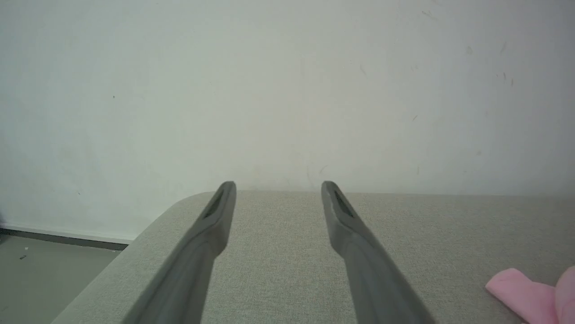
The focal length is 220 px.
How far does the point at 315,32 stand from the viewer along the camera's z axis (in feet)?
1.47

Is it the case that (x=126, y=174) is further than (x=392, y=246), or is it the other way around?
(x=126, y=174)

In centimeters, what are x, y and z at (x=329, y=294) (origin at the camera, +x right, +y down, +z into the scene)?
(4.6, 14.7, 23.3)

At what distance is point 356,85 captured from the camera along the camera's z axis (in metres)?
0.47

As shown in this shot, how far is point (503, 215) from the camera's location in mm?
328

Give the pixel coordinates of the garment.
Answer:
(530, 294)

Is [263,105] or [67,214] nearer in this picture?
[263,105]

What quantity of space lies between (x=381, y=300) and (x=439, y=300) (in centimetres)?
23.2

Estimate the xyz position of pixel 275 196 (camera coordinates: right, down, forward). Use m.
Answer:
(-0.022, 0.083, 0.458)

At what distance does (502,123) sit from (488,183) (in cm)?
15.1

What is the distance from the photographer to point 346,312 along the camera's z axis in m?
0.21

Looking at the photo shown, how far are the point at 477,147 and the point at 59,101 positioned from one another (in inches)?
44.63

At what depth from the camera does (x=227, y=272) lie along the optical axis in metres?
0.28

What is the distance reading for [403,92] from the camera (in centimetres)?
46.3

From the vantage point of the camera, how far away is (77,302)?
27.4 cm

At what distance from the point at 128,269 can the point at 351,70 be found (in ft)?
1.73

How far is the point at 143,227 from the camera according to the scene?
81.2 centimetres

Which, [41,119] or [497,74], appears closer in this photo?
[497,74]
